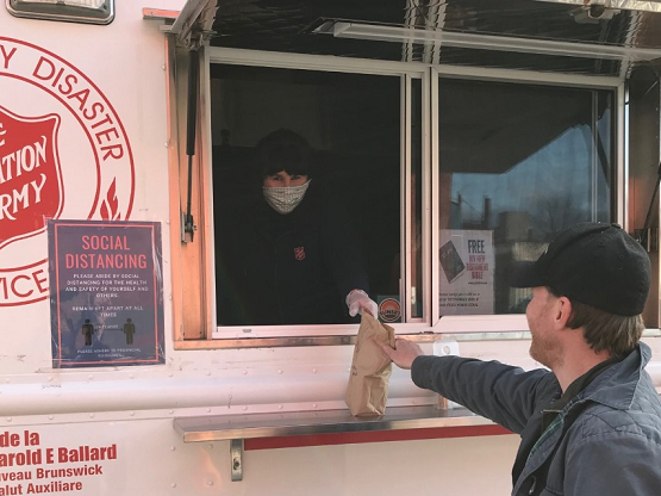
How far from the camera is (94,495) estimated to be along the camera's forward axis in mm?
1826

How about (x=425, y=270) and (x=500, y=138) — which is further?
(x=500, y=138)

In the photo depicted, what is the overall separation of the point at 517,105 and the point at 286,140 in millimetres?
1000

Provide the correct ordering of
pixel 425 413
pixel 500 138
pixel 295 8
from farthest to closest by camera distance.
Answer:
pixel 500 138
pixel 425 413
pixel 295 8

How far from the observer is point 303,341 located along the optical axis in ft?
6.72

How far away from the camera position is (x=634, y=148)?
2.52 m

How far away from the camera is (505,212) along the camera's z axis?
2.60m

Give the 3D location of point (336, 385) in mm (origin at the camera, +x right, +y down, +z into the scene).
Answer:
(19, 451, 2018)

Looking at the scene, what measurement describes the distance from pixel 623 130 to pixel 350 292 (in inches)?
51.2

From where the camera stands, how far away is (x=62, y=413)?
5.90 ft

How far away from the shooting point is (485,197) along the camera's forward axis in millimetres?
2594

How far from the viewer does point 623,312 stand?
4.23 feet

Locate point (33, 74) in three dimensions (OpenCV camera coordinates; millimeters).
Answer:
(-864, -505, 1781)

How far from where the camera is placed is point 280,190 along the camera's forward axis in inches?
95.9

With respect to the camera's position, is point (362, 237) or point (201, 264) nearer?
point (201, 264)

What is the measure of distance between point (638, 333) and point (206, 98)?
143 cm

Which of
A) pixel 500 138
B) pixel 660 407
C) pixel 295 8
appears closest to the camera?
pixel 660 407

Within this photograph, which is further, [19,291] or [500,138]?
[500,138]

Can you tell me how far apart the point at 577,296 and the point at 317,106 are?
2106 millimetres

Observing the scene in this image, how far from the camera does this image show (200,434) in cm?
172

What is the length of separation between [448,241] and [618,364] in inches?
48.0

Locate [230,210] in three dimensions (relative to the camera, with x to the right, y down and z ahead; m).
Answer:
(-0.41, -0.15, 2.49)

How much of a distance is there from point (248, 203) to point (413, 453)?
3.80 feet
